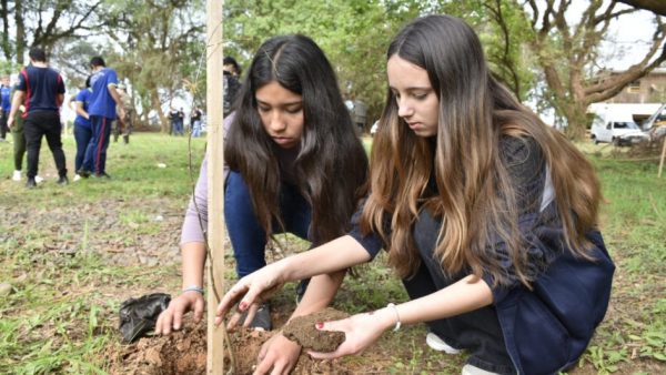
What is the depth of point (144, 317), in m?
1.902
